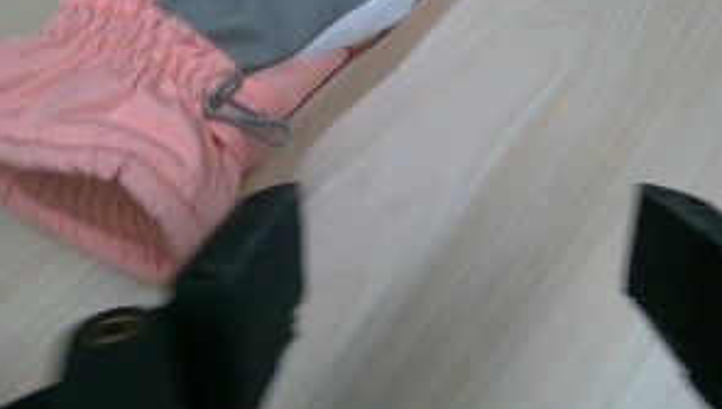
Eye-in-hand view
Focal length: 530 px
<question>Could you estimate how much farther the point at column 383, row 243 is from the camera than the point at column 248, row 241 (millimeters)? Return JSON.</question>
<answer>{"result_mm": 102}</answer>
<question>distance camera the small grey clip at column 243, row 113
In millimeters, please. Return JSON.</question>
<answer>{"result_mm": 167}</answer>
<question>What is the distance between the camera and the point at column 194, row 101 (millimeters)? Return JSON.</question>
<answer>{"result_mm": 160}</answer>
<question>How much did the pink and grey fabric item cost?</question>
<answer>I can't tell its price from the photo.</answer>
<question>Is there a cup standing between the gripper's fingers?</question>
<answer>No, there is only bare wood-look surface between the fingers.</answer>
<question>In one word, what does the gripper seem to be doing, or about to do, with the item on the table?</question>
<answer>Grasping</answer>
